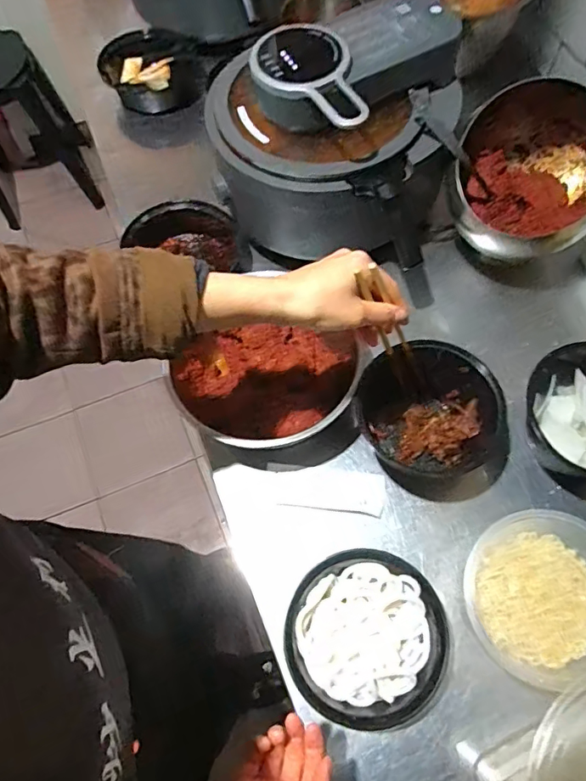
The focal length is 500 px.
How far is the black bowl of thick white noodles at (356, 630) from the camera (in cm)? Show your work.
Endpoints: (366, 549), (366, 732)
Actual size ≈ 19.8 cm
Size in the image = 732 - 549 = 183 px
Distance = focal length × actual size / size in the image = 500 × 19.8 / 183 = 54.1 cm
